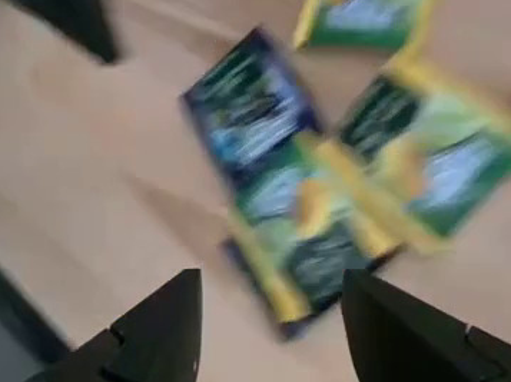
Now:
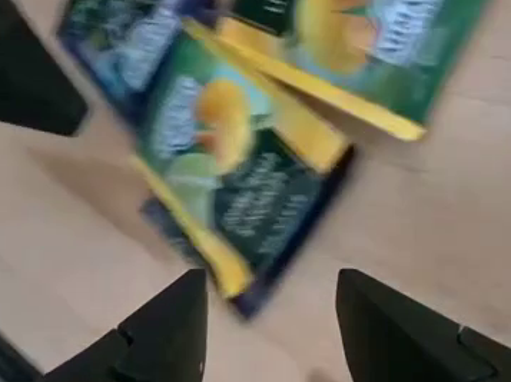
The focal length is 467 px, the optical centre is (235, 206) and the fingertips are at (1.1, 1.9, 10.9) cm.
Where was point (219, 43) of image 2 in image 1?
[319, 155]
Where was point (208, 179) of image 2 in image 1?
[288, 239]
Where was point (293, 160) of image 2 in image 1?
[355, 245]
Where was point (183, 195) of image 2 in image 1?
[264, 245]
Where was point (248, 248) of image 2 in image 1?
[311, 292]
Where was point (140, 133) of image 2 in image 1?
[241, 194]
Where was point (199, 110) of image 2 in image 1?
[294, 194]
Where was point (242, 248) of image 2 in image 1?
[304, 291]
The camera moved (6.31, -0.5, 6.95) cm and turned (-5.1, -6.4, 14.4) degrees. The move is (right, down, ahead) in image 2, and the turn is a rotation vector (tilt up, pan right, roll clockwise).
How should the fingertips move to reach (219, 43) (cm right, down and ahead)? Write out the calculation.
Same point in image 1: (319, 155)
Lens distortion: small
Without the rotation = (319, 155) rotated by (5.1, 6.4, -14.4) degrees = (354, 84)
Shift in x = 354 - 219 = 135 px
Pixels from centre = 354 - 235 = 119 px
Depth = (focal length * move right - pixels from centre * move ahead) / shift = (467 * 6.31 - 119 * 6.95) / 135 = (2946.77 - 827.05) / 135 = 2119.72 / 135 = 15.7 cm
Right of the camera = (x - centre x) * depth / focal length = (219 - 235) * 15.7 / 467 = -0.5 cm
Down from the camera = (y - centre y) * depth / focal length = (43 - 206) * 15.7 / 467 = -5.5 cm
Offset = (right, down, depth) - fingertips = (-0.5, -5.5, 15.7) - (1.1, 1.9, 10.9) = (-1.6, -7.4, 4.8) cm
Between the fingers? no
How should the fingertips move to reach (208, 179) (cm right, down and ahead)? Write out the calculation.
Same point in image 1: (288, 239)
Lens distortion: small
Without the rotation = (288, 239) rotated by (5.1, 6.4, -14.4) degrees = (343, 177)
Shift in x = 343 - 208 = 135 px
Pixels from centre = 343 - 235 = 108 px
Depth = (focal length * move right - pixels from centre * move ahead) / shift = (467 * 6.31 - 108 * 6.95) / 135 = (2946.77 - 750.6) / 135 = 2196.17 / 135 = 16.3 cm
Right of the camera = (x - centre x) * depth / focal length = (208 - 235) * 16.3 / 467 = -0.9 cm
Down from the camera = (y - centre y) * depth / focal length = (179 - 206) * 16.3 / 467 = -0.9 cm
Offset = (right, down, depth) - fingertips = (-0.9, -0.9, 16.3) - (1.1, 1.9, 10.9) = (-2.0, -2.8, 5.4) cm
Between the fingers? no
